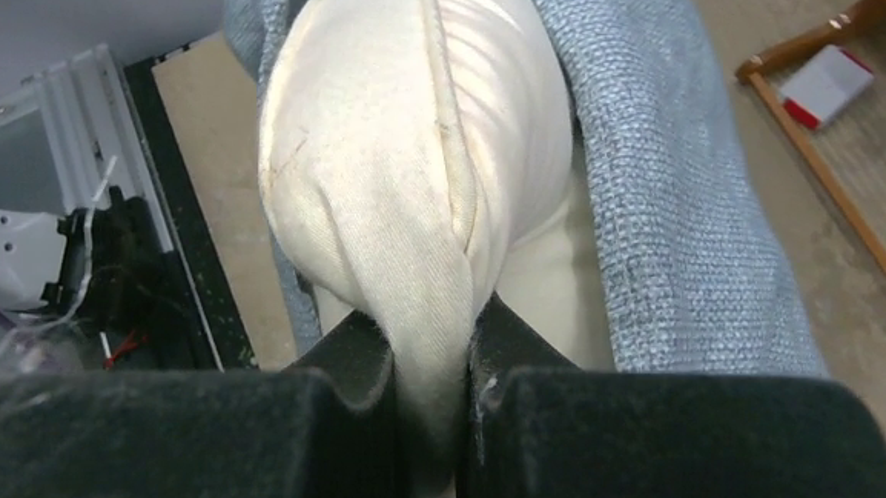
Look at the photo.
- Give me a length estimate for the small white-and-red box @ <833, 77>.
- 0.081 m.
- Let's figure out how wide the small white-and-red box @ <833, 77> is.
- 0.050 m.
